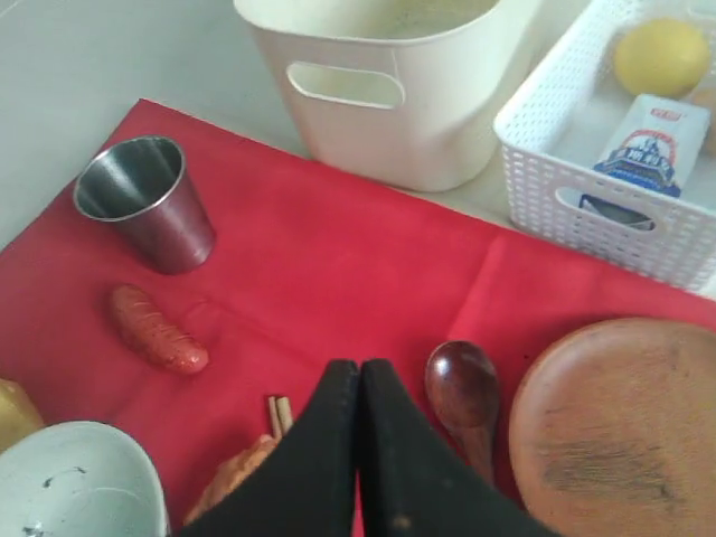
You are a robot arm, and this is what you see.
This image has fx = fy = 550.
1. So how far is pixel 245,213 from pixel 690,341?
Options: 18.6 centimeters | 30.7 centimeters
30.7 centimeters
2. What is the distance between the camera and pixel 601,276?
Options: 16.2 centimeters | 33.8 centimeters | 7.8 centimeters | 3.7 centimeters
33.8 centimeters
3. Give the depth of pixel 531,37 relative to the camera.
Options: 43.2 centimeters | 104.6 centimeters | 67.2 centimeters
43.2 centimeters
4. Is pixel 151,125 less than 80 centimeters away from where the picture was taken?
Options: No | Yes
Yes
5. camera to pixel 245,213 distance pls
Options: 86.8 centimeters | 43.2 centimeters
43.2 centimeters
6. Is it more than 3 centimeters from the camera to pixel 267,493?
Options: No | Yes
Yes
